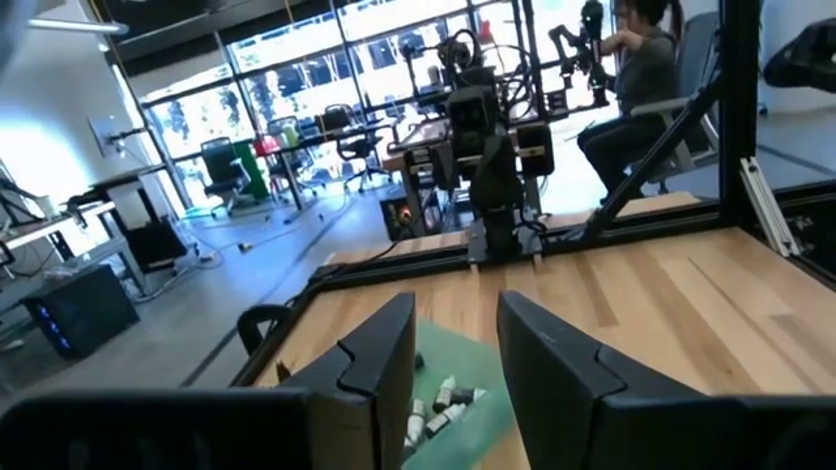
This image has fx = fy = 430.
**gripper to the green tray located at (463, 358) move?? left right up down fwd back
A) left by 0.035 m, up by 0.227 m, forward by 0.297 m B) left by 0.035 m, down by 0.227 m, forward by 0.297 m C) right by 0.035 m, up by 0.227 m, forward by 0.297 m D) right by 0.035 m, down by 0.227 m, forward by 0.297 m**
D

